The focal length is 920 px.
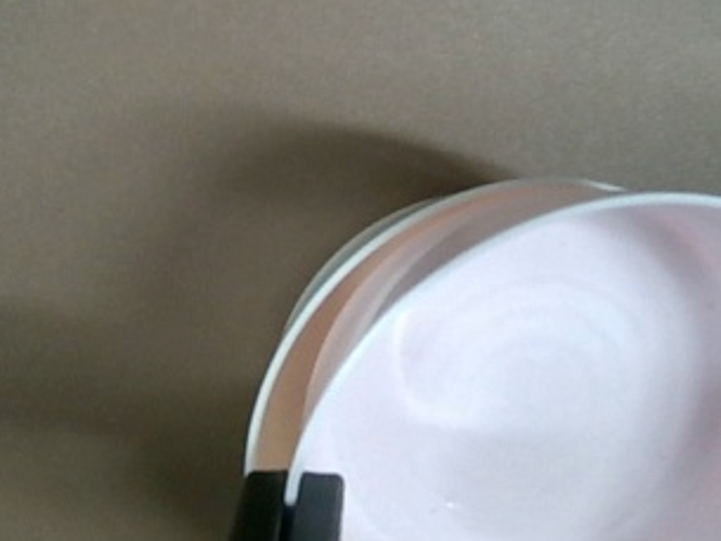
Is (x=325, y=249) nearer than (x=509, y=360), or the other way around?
(x=509, y=360)

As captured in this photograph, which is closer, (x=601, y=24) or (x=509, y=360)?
(x=509, y=360)

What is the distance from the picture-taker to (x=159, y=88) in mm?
196

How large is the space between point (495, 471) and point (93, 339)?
0.307 ft

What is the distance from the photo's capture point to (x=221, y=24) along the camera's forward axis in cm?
19.5

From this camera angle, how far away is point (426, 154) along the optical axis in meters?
0.21

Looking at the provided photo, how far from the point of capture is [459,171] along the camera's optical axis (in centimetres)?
21.4

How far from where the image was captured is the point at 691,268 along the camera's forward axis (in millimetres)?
180

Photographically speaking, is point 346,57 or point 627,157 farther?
point 627,157

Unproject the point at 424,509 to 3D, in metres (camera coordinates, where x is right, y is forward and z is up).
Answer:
(0.013, 0.194, -0.049)

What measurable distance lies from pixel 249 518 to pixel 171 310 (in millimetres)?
75

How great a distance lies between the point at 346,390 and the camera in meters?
0.19

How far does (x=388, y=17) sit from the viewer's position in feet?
0.66

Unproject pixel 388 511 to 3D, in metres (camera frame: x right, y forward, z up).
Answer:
(0.006, 0.192, -0.049)

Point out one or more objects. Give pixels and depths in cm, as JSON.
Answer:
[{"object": "white bowl", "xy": [315, 322], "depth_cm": 18.5}]

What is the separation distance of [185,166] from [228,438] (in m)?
0.07

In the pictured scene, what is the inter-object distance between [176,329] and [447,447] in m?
0.07

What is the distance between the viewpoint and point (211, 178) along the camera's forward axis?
8.02 inches
